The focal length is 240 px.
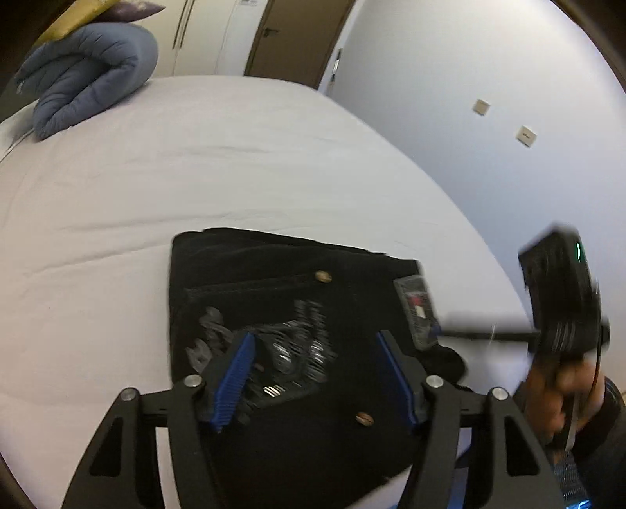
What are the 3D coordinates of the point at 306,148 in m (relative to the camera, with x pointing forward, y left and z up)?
(0.510, 0.009, 0.279)

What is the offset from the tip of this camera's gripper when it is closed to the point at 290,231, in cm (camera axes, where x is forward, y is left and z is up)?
(19.7, 2.7, 8.5)

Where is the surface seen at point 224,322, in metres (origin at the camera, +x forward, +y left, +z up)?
(0.166, 0.064, -0.040)

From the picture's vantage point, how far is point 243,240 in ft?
0.80

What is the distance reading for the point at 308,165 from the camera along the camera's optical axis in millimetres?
455

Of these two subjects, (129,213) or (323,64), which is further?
(323,64)

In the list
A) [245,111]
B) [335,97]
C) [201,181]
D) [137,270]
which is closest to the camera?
[137,270]

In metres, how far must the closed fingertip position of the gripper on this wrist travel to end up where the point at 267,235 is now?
0.16

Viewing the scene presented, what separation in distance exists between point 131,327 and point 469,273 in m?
0.53

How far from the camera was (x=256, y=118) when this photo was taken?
22.64 inches

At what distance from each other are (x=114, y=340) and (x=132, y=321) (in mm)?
28

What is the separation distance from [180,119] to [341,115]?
618mm

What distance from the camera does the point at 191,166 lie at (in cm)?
35.7

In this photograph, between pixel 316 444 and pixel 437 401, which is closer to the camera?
pixel 437 401

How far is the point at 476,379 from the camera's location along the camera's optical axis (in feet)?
0.80

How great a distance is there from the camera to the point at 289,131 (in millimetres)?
556

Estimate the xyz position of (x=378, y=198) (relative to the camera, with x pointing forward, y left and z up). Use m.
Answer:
(0.450, -0.134, 0.138)

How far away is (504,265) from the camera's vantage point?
1187mm

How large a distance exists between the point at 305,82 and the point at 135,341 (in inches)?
134.27

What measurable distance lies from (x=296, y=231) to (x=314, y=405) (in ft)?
0.77

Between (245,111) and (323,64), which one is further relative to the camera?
(323,64)

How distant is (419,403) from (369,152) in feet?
2.16

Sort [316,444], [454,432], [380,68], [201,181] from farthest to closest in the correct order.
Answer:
[380,68] > [201,181] > [316,444] > [454,432]

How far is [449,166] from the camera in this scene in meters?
1.44

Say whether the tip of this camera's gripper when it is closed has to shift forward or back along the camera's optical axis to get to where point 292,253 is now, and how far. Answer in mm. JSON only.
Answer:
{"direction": "forward", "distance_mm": 94}

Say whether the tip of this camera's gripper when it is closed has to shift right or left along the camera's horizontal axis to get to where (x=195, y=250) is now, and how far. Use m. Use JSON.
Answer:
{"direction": "left", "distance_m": 0.111}

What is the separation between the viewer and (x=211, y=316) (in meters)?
0.17
